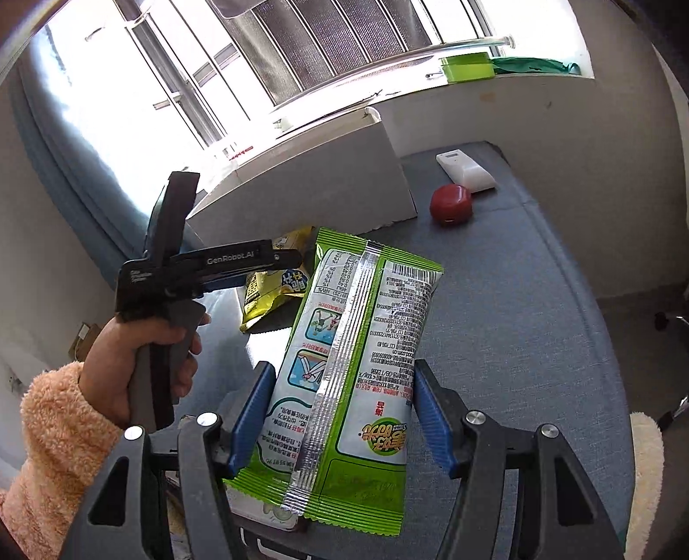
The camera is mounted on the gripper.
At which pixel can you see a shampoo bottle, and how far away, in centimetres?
not in the image

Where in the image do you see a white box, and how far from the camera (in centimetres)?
(310, 186), 28.0 centimetres

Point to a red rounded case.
(451, 203)

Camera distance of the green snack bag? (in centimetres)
~10.9 centimetres

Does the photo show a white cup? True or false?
false

